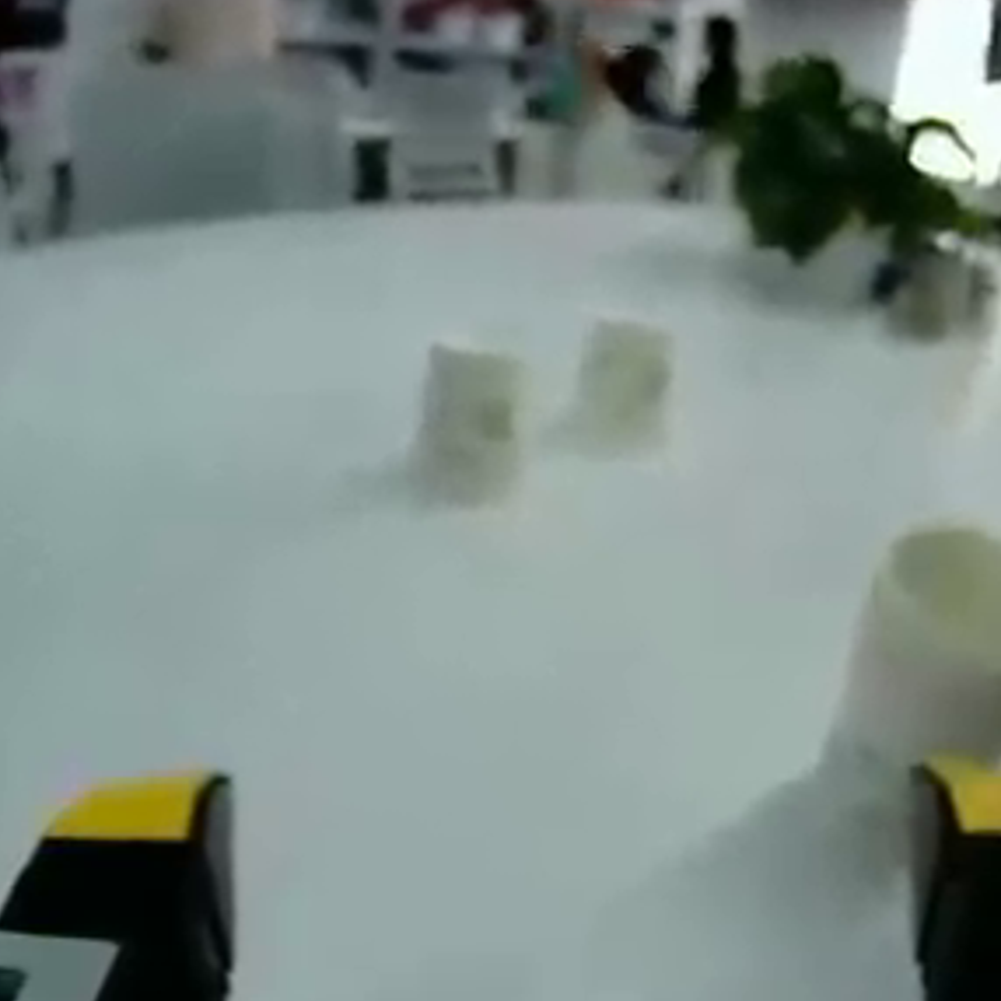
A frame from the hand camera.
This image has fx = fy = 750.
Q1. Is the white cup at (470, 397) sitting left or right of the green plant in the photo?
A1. Left

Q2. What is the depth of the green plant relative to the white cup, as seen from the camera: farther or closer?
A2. Farther

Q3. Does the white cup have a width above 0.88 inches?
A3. Yes

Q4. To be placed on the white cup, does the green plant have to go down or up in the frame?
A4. Down

